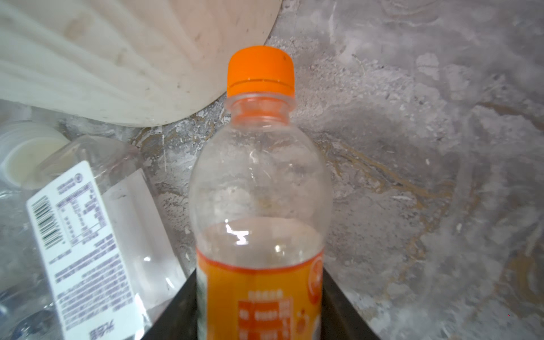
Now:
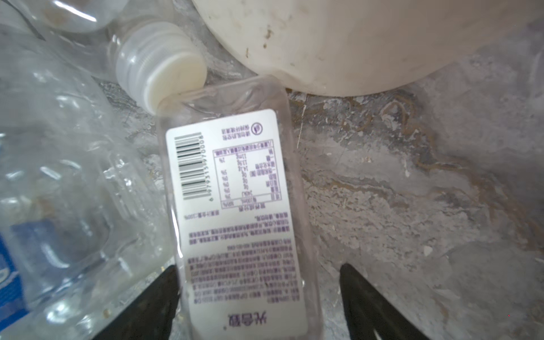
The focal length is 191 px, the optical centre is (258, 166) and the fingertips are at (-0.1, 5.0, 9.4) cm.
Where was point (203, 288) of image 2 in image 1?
[71, 315]
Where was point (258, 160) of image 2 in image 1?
[85, 200]
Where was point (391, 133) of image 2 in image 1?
[232, 133]
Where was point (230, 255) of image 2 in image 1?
[84, 282]
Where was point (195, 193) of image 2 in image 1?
[52, 242]
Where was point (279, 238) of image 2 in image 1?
[112, 255]
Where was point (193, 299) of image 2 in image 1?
[65, 327]
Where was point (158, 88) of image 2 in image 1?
[16, 169]
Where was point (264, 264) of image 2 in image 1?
[107, 281]
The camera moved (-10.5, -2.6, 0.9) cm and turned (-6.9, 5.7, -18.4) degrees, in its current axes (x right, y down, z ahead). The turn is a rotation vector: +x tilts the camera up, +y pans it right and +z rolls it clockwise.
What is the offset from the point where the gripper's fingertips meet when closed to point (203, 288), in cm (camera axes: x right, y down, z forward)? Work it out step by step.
Match in image 1: (71, 315)
Lens distortion: small
Without the rotation = (71, 315) rotated by (6.9, -5.7, 18.4) degrees = (7, 226)
Shift in x = 7 − 203 = -196 px
Pixels from centre = 7 − 258 = -251 px
Depth = (focal length × move right − pixels from centre × move ahead) ÷ shift = (191 × (-10.5) − (-251) × 0.9) ÷ (-196) = (-2005.5 − (-225.9)) ÷ (-196) = -1779.6 ÷ (-196) = 9.1 cm
Right of the camera ≈ -2.6 cm
Down from the camera ≈ 5.4 cm
Offset = (right, down, depth) − fingertips = (-2.6, 5.4, 9.1) − (-0.1, 5.0, 9.4) = (-2.5, 0.4, -0.3) cm
Between the fingers? maybe
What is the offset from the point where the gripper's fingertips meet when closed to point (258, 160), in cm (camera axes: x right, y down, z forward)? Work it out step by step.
Match in image 1: (85, 200)
Lens distortion: small
Without the rotation = (85, 200) rotated by (6.9, -5.7, 18.4) degrees = (48, 114)
Shift in x = 48 − 258 = -210 px
Pixels from centre = 48 − 258 = -210 px
Depth = (focal length × move right − pixels from centre × move ahead) ÷ shift = (191 × (-10.5) − (-210) × 0.9) ÷ (-210) = (-2005.5 − (-189)) ÷ (-210) = -1816.5 ÷ (-210) = 8.7 cm
Right of the camera = (x − centre x) × depth ÷ focal length = (258 − 258) × 8.7 ÷ 191 = 0.0 cm
Down from the camera = (y − centre y) × depth ÷ focal length = (160 − 166) × 8.7 ÷ 191 = -0.3 cm
Offset = (right, down, depth) − fingertips = (0.0, -0.3, 8.7) − (-0.1, 5.0, 9.4) = (0.1, -5.3, -0.7) cm
Between the fingers? no
